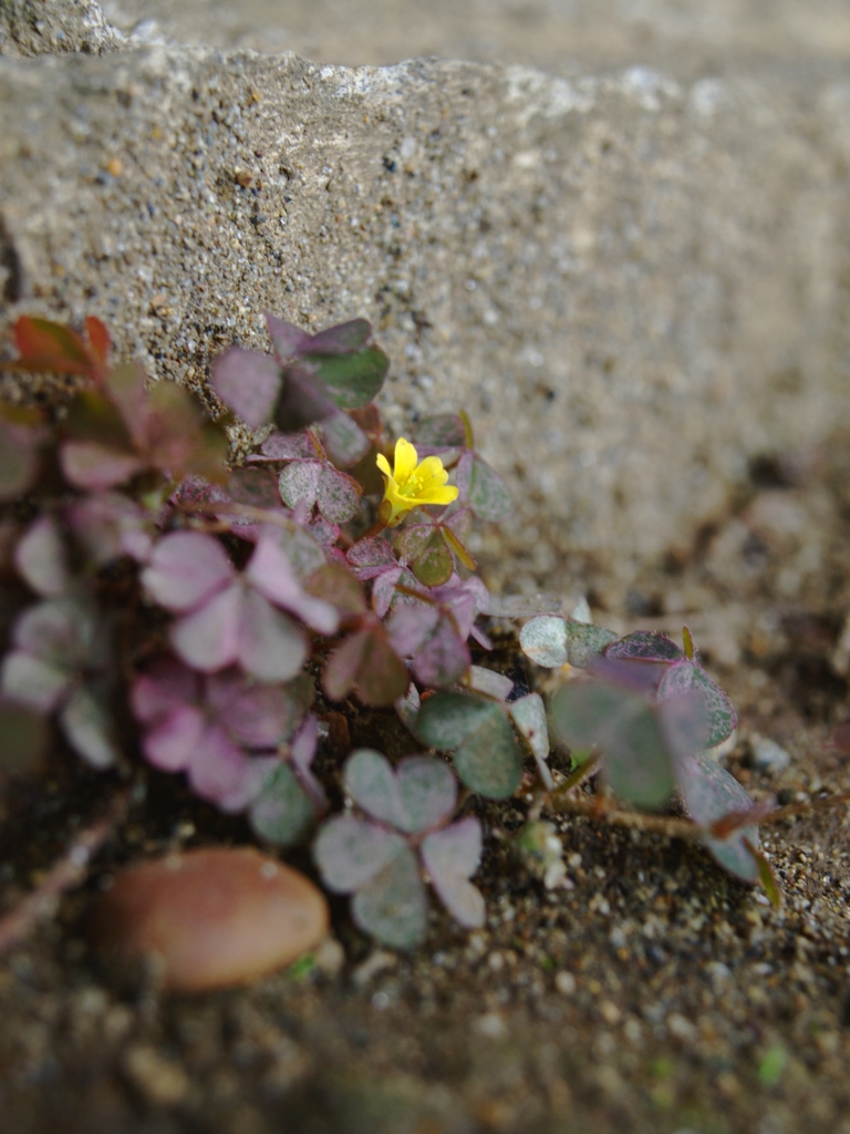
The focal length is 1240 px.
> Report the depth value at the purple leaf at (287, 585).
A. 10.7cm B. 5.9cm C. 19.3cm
A.
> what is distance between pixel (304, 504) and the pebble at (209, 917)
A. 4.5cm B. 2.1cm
A.
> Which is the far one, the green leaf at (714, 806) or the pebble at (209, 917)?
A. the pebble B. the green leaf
B.
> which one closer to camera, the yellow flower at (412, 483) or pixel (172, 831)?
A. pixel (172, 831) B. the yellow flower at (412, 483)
A.
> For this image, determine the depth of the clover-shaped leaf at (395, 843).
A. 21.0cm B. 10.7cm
B.
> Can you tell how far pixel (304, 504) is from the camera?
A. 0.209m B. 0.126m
B.
